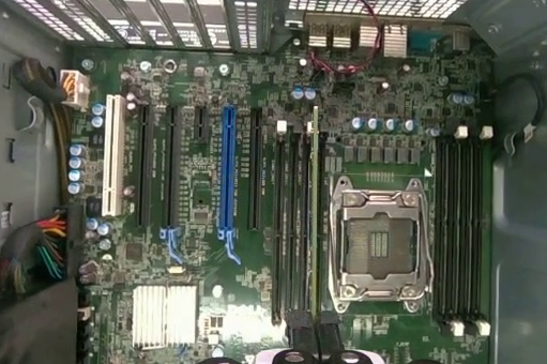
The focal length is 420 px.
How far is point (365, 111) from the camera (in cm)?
32.9
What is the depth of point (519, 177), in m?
0.308
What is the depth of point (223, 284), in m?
0.316
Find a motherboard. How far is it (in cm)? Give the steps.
Location: (254, 187)
Endpoints: (86, 227), (490, 221)
Size in the image = sqrt((490 - 86)^2 + (227 - 221)^2) = 404 px
Physical size: about 30.7 cm
Distance = focal length * physical size / size in the image = 420 * 30.7 / 404 = 31.9 cm
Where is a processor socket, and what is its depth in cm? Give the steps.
Location: (380, 257)
Endpoints: (381, 191), (381, 300)
Size in the image = 300 - 191 = 109 px
Physical size: about 8.3 cm
Distance = focal length * physical size / size in the image = 420 * 8.3 / 109 = 32.0 cm
